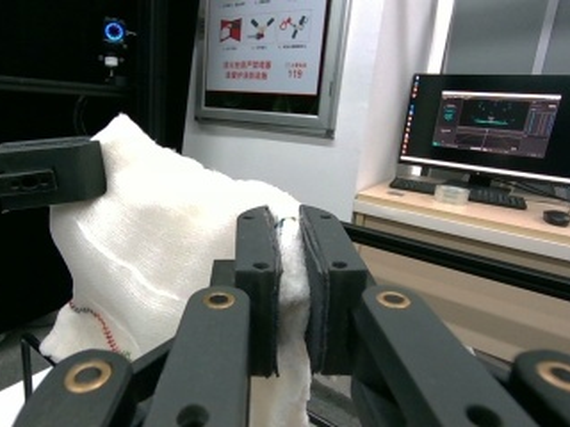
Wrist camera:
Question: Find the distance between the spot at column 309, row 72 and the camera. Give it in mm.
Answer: 1330 mm

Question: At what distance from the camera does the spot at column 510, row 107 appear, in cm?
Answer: 143.2 cm

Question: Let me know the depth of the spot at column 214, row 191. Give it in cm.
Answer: 15.7 cm

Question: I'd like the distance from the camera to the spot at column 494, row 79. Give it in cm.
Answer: 144.2 cm

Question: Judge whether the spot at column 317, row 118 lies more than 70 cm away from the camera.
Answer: yes

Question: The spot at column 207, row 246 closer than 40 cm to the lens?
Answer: yes

